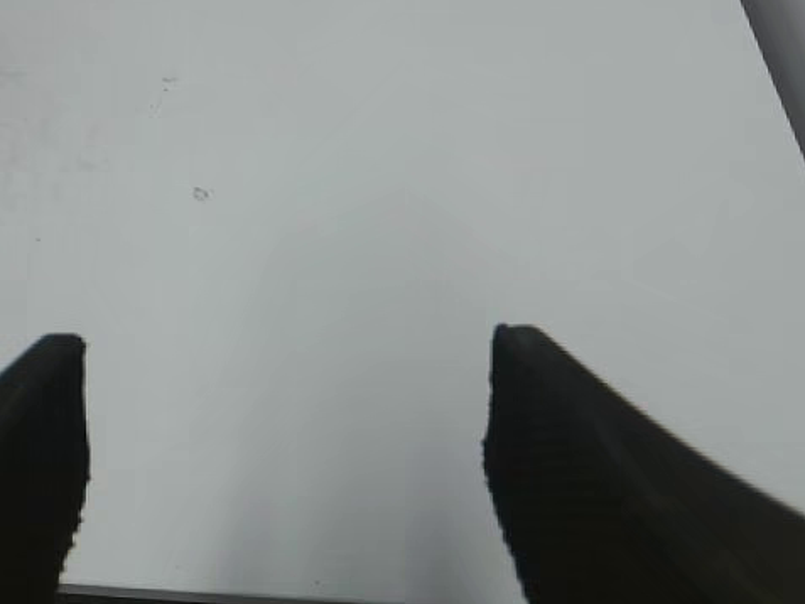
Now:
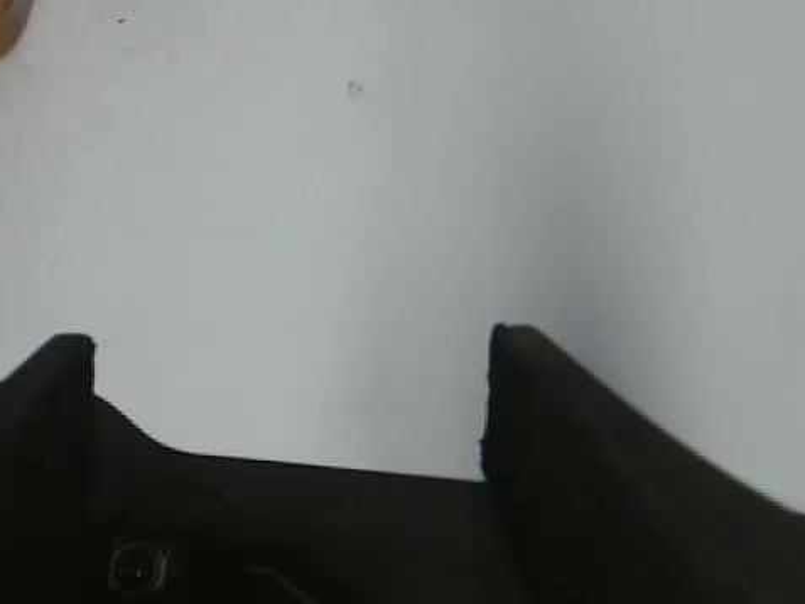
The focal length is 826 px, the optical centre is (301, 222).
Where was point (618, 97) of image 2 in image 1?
[459, 206]
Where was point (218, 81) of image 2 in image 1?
[64, 180]
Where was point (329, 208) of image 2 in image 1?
[173, 301]
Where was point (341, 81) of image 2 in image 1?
[193, 184]
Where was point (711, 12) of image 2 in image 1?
[536, 140]
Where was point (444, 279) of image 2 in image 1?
[293, 373]
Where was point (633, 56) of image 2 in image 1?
[471, 173]
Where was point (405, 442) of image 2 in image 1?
[246, 553]
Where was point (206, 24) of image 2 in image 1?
[57, 128]
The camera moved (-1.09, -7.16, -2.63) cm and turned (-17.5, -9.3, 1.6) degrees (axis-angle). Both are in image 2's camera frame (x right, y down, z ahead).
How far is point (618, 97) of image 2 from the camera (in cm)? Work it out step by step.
Match in image 1: (459, 206)
Lens distortion: small
Corrected for the turn = (459, 206) rotated by (17.5, 9.3, -1.6) degrees = (614, -71)
Parallax in y = -71 − 97 = -168 px
Pixels from centre = -71 − 222 = -293 px
Depth = (focal length × move down − pixels from centre × move ahead) / parallax = (826 × (-7.16) − (-293) × (-2.63)) / (-168) = (-5914.16 − 770.59) / (-168) = -6684.75 / (-168) = 39.8 cm
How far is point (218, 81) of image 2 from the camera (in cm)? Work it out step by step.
Match in image 1: (64, 180)
Lens distortion: small
Corrected for the turn = (64, 180) rotated by (17.5, 9.3, -1.6) degrees = (190, -75)
Parallax in y = -75 − 81 = -156 px
Pixels from centre = -75 − 222 = -297 px
Depth = (focal length × move down − pixels from centre × move ahead) / parallax = (826 × (-7.16) − (-297) × (-2.63)) / (-156) = (-5914.16 − 781.11) / (-156) = -6695.27 / (-156) = 42.9 cm
